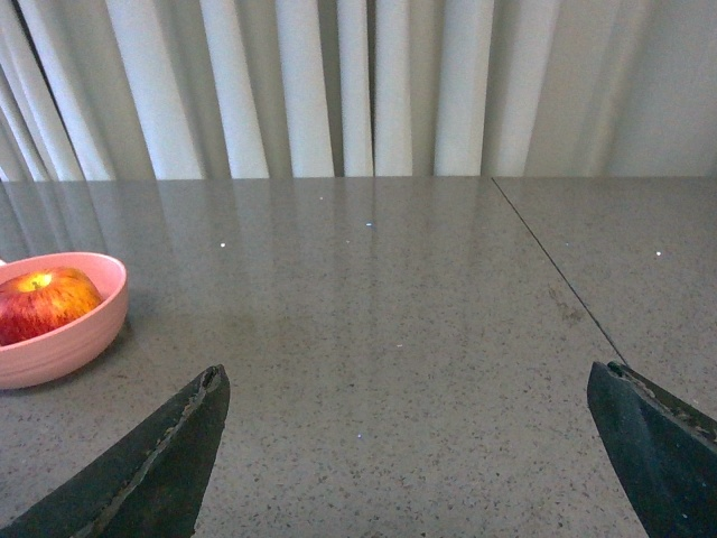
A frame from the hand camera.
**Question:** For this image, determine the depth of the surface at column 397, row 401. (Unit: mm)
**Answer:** Maybe 298 mm.

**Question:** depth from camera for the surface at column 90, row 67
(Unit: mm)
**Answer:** Estimated at 653 mm.

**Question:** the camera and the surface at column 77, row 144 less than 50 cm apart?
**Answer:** no

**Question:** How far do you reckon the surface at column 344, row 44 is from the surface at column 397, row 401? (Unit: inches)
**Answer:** Estimated: 20.1 in.

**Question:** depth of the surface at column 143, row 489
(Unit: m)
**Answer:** The camera is 0.068 m from the surface at column 143, row 489.

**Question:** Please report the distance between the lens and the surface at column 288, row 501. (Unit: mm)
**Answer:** The camera is 239 mm from the surface at column 288, row 501.

